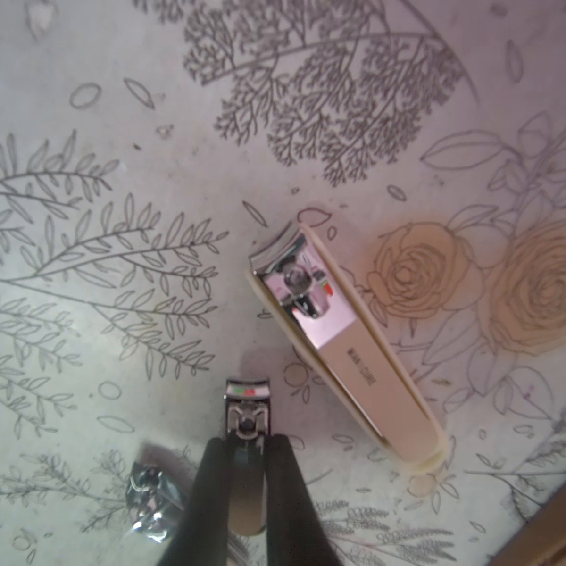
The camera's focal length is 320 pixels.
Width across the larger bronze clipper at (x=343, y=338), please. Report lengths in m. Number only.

0.019

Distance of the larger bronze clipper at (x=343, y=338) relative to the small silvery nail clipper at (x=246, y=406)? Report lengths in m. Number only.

0.036

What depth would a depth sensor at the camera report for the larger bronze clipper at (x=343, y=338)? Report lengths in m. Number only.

0.078

